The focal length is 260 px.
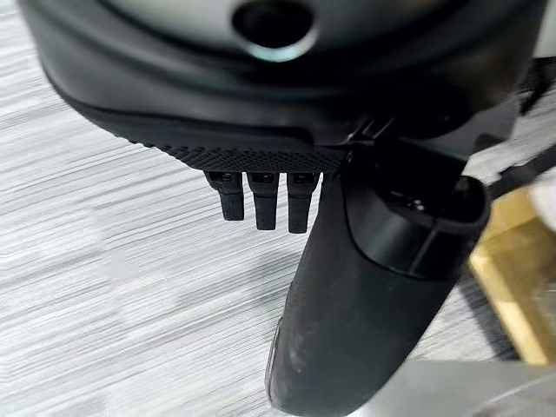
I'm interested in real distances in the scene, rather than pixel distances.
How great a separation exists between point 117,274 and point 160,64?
2.067 ft

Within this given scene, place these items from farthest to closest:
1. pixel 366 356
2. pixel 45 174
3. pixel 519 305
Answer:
pixel 45 174 → pixel 519 305 → pixel 366 356

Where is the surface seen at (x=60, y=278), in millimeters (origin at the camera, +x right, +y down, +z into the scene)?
(-478, 124, 549)

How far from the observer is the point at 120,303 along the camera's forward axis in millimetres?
543

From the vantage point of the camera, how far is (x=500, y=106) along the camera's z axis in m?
0.05

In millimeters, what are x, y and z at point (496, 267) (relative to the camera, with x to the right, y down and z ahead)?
(385, 90, 491)

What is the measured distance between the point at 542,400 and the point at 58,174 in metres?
0.85

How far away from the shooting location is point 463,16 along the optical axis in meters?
0.04

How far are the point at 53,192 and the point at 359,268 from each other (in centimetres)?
77.7

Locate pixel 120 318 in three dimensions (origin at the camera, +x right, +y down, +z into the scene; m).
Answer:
(-0.344, 0.202, 0.536)

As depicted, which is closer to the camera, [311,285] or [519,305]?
[311,285]

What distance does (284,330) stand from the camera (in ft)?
0.31

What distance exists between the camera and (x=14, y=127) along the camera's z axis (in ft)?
2.11

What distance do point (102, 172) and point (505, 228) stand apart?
0.86m

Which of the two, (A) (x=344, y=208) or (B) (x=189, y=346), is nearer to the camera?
(A) (x=344, y=208)

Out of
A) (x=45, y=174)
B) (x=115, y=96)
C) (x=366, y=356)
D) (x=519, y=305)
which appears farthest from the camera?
(x=45, y=174)

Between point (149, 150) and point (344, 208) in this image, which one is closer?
point (344, 208)

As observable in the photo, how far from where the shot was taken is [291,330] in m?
0.09

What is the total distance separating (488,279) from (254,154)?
22.33 inches

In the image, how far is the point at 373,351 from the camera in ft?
0.25

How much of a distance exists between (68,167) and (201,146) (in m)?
0.75

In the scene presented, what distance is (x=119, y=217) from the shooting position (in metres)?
0.59

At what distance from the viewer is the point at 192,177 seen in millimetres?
620
